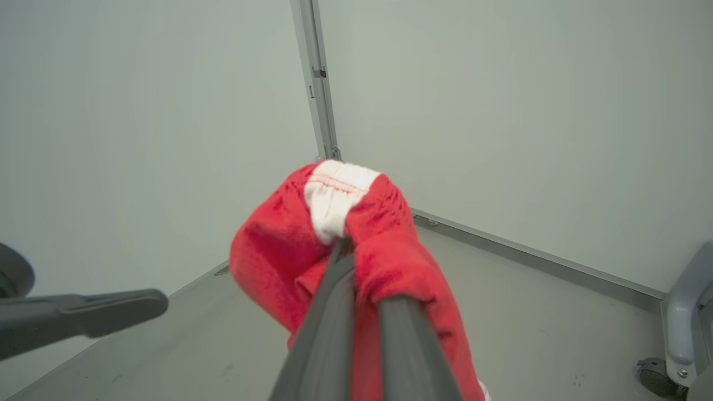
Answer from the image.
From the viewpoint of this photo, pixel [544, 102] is 21.9in away.
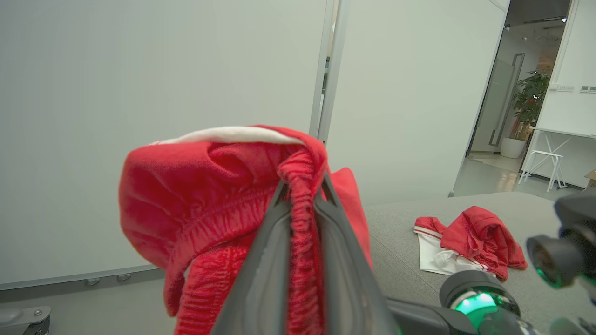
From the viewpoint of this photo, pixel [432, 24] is 36.5in away.
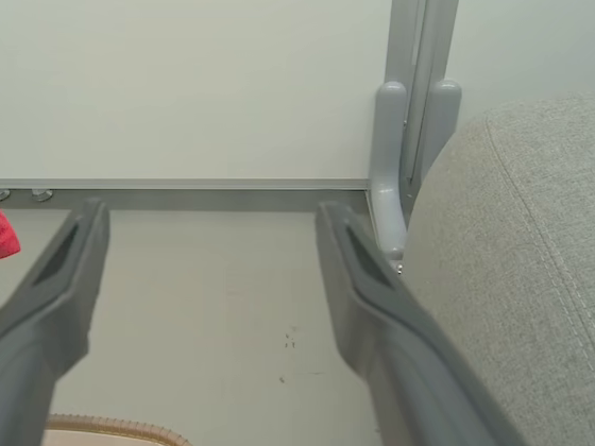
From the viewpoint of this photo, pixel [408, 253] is 22.5in away.
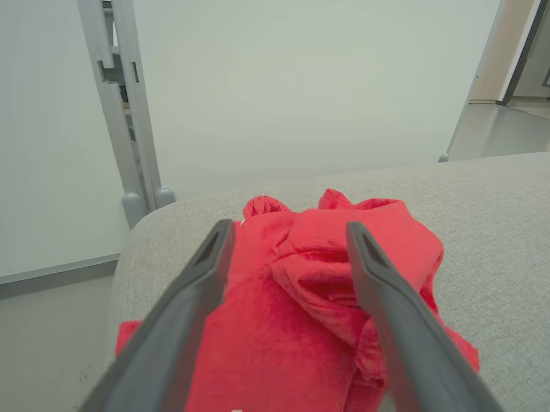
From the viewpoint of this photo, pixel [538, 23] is 122.1in away.
